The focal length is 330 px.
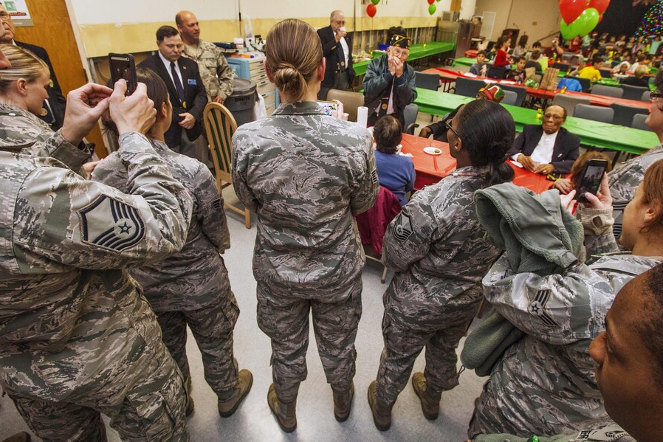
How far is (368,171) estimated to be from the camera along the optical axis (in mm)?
1142

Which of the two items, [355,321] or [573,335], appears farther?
[355,321]

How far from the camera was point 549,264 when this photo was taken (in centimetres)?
80

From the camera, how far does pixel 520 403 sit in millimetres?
891

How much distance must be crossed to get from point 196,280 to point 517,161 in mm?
2610

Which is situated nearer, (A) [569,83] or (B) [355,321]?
(B) [355,321]

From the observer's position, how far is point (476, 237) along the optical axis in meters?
1.15

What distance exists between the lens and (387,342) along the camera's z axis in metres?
1.48

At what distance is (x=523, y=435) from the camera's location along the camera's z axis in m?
0.91

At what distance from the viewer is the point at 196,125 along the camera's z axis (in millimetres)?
3207

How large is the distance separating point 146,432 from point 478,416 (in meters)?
1.01

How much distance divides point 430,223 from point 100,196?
94 centimetres

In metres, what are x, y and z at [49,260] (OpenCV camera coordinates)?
(-0.52, 0.07, 0.64)

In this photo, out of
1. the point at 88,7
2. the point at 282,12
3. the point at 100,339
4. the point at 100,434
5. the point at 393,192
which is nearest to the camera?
the point at 100,339

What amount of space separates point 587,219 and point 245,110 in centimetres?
362

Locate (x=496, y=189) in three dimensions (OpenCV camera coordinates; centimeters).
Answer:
(43, -8, 84)

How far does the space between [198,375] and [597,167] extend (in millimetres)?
2098

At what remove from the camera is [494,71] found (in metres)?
6.16

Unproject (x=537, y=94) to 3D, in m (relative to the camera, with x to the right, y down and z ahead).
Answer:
(3.35, -2.04, 5.17)

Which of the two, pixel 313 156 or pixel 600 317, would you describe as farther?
pixel 313 156

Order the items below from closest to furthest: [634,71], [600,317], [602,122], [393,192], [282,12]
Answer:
[600,317] < [393,192] < [602,122] < [282,12] < [634,71]

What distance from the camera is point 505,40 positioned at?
10.3 meters

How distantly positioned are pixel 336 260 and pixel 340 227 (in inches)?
4.7
